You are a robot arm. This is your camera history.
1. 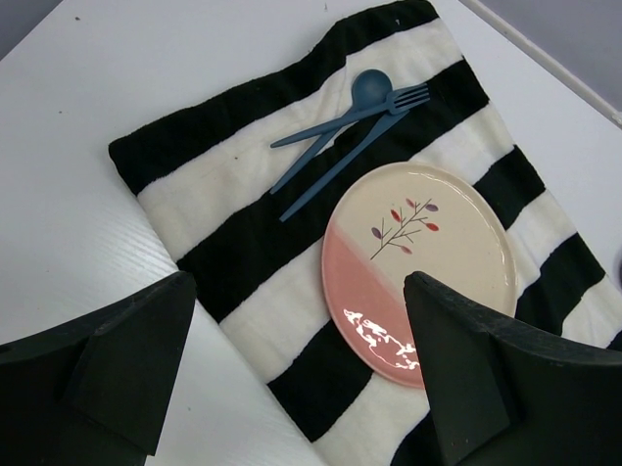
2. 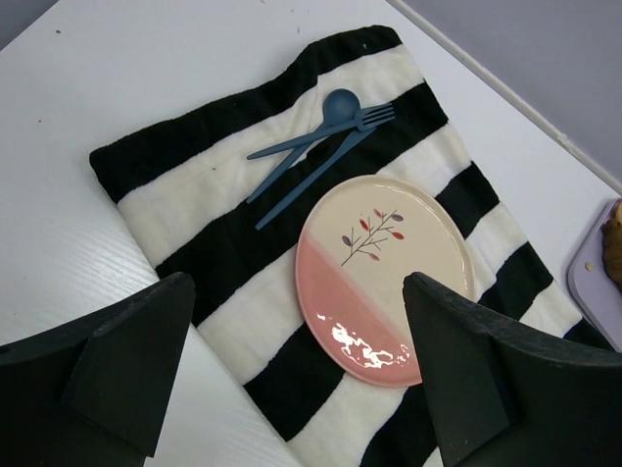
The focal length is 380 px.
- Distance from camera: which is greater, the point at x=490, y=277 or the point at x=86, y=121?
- the point at x=490, y=277
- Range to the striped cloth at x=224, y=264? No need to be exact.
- 327 mm
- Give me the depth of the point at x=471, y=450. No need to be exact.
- 89 mm
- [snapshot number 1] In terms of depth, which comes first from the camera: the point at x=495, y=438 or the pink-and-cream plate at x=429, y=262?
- the point at x=495, y=438
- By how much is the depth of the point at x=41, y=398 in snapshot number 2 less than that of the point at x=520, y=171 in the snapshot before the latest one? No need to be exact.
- 355 mm
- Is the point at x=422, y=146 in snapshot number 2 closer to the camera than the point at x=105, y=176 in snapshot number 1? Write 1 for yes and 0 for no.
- 0
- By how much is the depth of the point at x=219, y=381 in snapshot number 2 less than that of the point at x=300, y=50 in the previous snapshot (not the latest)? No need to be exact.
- 76 mm
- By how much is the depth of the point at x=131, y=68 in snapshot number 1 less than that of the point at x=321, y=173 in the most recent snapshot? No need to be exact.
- 57 mm
